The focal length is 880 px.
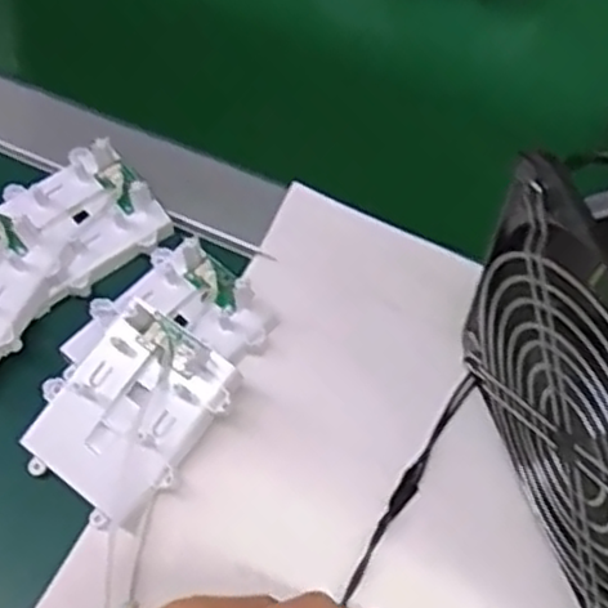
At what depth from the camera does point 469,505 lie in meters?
0.371

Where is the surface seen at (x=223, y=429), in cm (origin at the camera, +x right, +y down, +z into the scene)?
(-3.5, 5.4, 37.5)

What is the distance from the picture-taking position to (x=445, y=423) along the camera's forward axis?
387 mm

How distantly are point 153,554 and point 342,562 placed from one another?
0.076 m

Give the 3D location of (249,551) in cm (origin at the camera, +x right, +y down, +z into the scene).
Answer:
(-2.3, 10.1, 35.4)

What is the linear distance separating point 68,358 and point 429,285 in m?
0.167

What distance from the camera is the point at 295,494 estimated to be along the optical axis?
366 millimetres

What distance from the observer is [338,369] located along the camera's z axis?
0.406 metres

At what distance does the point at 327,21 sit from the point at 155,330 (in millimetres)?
290

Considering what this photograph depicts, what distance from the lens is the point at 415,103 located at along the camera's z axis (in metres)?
0.591

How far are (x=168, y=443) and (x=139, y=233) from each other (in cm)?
11.4

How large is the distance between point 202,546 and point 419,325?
0.139m

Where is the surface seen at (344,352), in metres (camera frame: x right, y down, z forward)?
(0.018, 0.023, 0.411)

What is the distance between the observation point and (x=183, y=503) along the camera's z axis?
0.358 m

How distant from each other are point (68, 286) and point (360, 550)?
0.178 meters

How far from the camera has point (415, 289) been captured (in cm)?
41.0

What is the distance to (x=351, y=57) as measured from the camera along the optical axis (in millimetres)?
577

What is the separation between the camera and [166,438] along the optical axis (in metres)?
0.356
